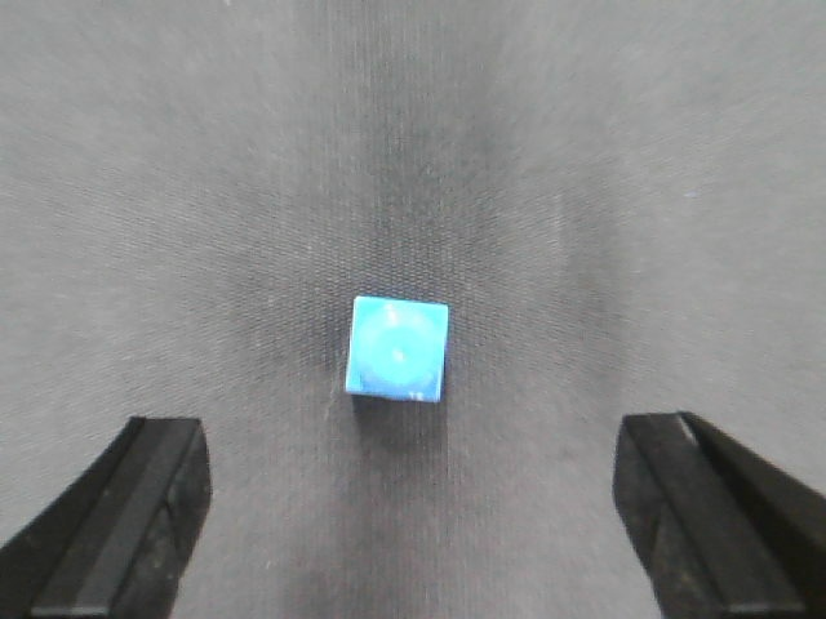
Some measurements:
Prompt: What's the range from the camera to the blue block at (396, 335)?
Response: Around 21.7 centimeters

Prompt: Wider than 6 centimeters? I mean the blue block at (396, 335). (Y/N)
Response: N

